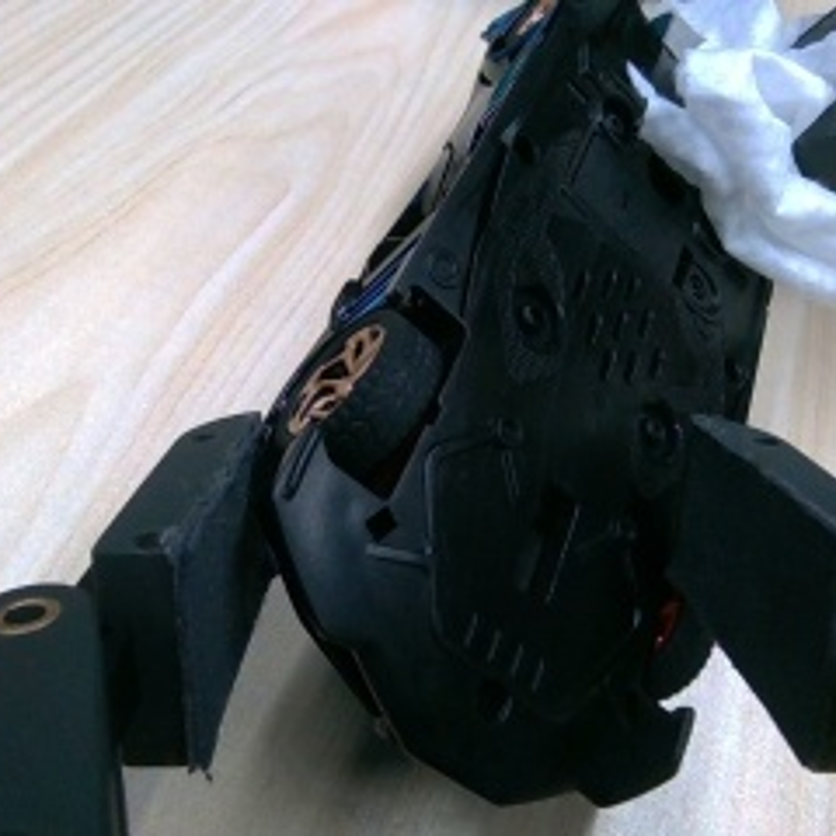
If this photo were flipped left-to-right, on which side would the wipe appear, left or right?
left

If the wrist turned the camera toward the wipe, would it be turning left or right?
right

